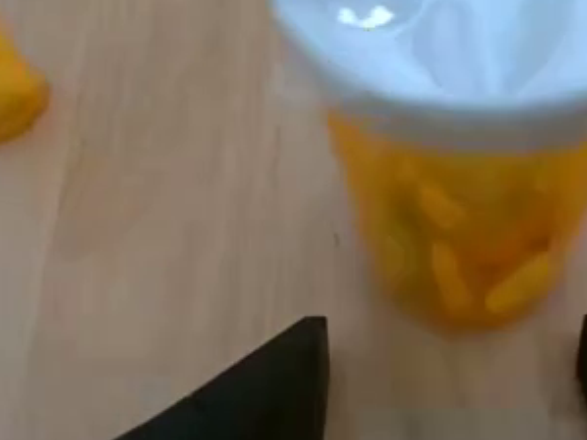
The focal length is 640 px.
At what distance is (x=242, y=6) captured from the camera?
0.515ft

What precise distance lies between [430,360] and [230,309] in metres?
0.037

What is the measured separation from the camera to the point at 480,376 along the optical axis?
0.103 meters

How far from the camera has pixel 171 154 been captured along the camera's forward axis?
0.138 meters

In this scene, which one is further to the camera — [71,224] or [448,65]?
[71,224]

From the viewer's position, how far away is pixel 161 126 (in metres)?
0.143

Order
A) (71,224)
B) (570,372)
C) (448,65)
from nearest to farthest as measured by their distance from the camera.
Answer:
(448,65) → (570,372) → (71,224)

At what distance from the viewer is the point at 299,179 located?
0.424 feet

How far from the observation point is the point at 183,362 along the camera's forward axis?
11.5 centimetres

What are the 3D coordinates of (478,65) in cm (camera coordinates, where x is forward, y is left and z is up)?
(5.9, -1.8, 1.5)

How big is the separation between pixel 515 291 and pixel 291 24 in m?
0.057

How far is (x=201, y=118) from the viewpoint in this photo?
0.142 metres

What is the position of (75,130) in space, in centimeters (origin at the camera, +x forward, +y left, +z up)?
(14.7, 4.6, 1.9)

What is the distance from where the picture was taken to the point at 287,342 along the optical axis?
9.3 cm

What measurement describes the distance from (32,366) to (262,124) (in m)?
0.063

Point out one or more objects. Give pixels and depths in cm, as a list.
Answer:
- upright wide-capped bottle (485,91): 5.8 cm

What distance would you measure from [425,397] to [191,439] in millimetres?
49

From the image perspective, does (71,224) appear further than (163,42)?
No
